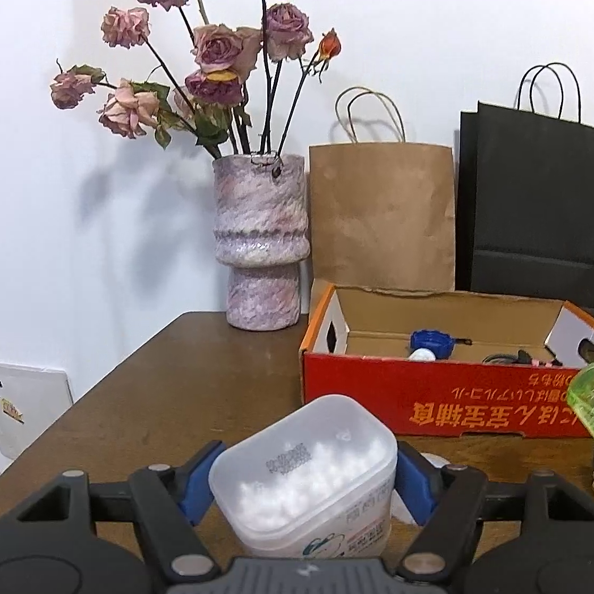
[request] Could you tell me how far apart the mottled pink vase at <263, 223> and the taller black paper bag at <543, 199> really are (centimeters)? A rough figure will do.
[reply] About 37 cm apart.
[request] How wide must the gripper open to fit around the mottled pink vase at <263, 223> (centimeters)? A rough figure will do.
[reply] Just about 13 cm.
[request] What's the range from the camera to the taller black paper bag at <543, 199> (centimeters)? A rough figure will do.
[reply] Maybe 43 cm.
